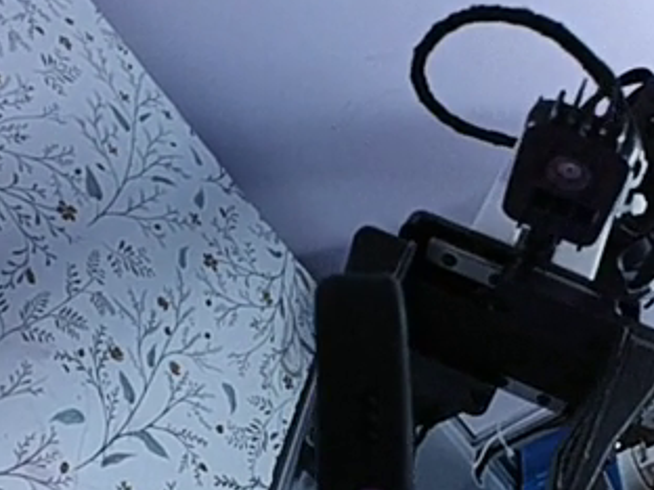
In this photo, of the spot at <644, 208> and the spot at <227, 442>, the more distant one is the spot at <227, 442>.
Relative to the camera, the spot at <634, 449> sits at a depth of 54 inches.
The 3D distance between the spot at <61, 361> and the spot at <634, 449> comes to 51 inches.
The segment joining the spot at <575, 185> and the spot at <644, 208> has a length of 4 inches.
